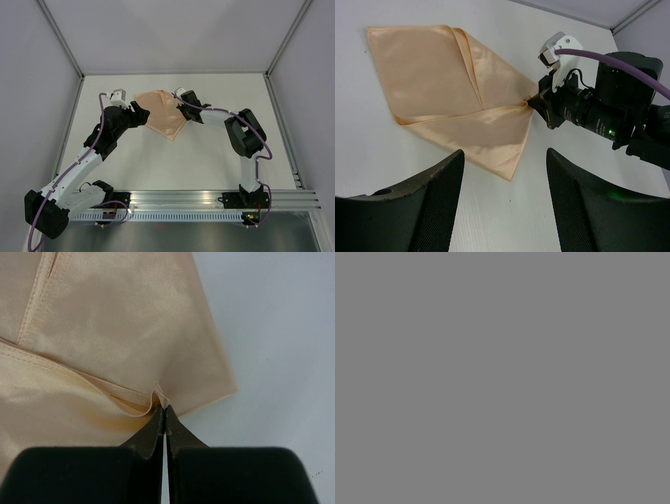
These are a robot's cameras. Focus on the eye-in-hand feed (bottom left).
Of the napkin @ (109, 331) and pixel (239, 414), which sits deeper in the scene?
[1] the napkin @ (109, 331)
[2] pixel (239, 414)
[2]
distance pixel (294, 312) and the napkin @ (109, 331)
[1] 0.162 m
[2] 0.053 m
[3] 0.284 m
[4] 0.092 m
[1]
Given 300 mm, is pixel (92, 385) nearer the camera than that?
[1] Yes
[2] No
[1]
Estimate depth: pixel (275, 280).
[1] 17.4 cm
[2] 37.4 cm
[1]
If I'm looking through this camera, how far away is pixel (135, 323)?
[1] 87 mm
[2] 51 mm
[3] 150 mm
[3]
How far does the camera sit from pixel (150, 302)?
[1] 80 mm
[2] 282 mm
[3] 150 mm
[3]
